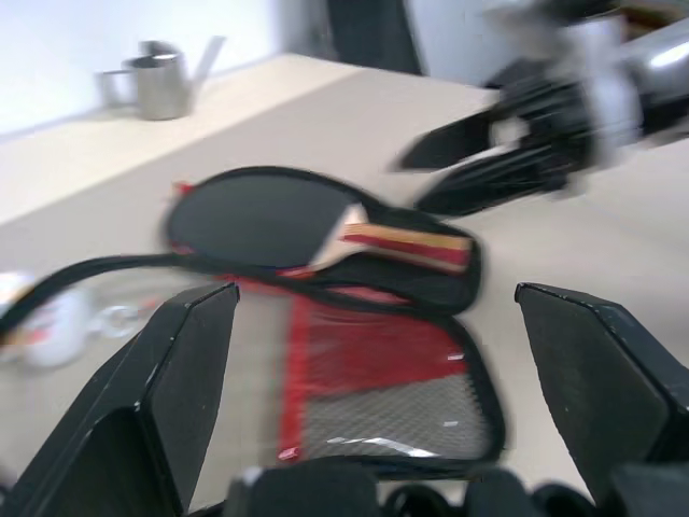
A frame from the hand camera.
Estimate how far pixel 448,438 lies from pixel 444,453 in the physical scene.
Answer: 0.9cm
How far from the camera would you say pixel 416,446 is?
Answer: 21.8cm
From this vantage point, how far off is pixel 444,453?
Answer: 21.5cm
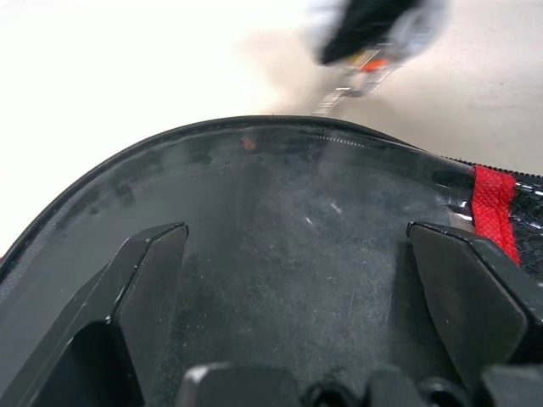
Estimate how far pixel 102,296 lies from pixel 143,248 in the physical scene.
Answer: 1.4cm
How far from the camera would you say pixel 267,228 is?
Answer: 11.2cm
From this vantage point, how far off is pixel 255,303?
Answer: 9.8cm
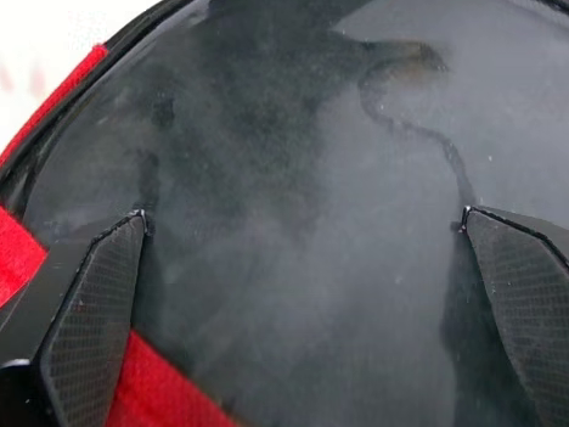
Estimate how far pixel 399,333 lies from pixel 510,343 in the physical scene.
Answer: 2.0cm
How far from the camera would you say pixel 510,61 is?
Answer: 12.1cm
From this vantage point, how far off is pixel 35,417?
Answer: 6.2cm
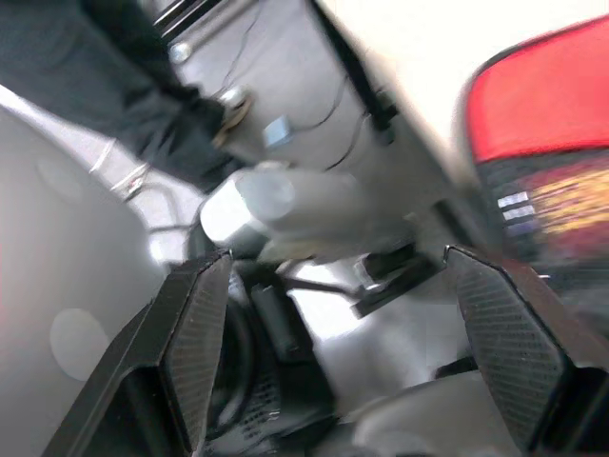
Estimate how far pixel 248,197 lies from pixel 533,44 in the physical scene.
Answer: 23.3cm
How far from the camera would you say pixel 116,338 is?
Answer: 6.6cm
From this vantage point, how far off is pixel 533,44?
Answer: 15.6cm
